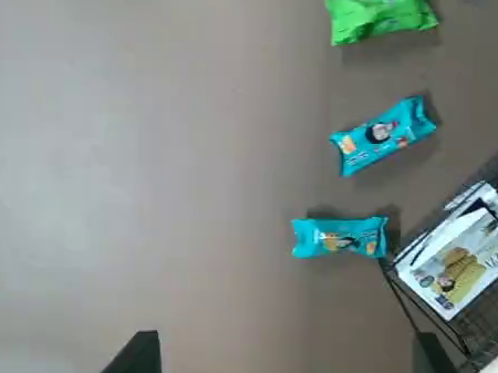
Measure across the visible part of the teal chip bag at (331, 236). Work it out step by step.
Physical size ≈ 11.4 cm
Endpoints: (297, 236), (385, 236)
Size in the image = 385 - 297 = 88 px
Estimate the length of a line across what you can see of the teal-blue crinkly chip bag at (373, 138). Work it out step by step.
Physical size ≈ 11.3 cm
Endpoints: (341, 154), (424, 114)
Size in the image = sqrt((424 - 341)^2 + (154 - 114)^2) = 92 px
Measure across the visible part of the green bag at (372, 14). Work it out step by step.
Physical size ≈ 11.4 cm
Endpoints: (331, 25), (426, 1)
Size in the image = sqrt((426 - 331)^2 + (25 - 1)^2) = 98 px
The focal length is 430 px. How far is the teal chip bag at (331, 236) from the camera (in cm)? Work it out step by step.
Depth = focal length * physical size / size in the image = 430 * 11.4 / 88 = 55.7 cm
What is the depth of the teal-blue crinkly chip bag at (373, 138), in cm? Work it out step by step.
Depth = focal length * physical size / size in the image = 430 * 11.3 / 92 = 52.8 cm
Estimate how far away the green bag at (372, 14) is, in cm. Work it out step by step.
Depth = focal length * physical size / size in the image = 430 * 11.4 / 98 = 50.0 cm
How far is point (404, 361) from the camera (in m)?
0.625
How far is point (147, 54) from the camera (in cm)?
54.0
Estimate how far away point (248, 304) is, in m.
0.610
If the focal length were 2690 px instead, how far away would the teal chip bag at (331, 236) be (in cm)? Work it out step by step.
Depth = focal length * physical size / size in the image = 2690 * 11.4 / 88 = 348.5 cm
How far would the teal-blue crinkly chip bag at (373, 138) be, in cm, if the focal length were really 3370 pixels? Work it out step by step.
Depth = focal length * physical size / size in the image = 3370 * 11.3 / 92 = 413.9 cm
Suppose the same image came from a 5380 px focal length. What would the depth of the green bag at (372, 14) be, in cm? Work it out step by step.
Depth = focal length * physical size / size in the image = 5380 * 11.4 / 98 = 625.8 cm
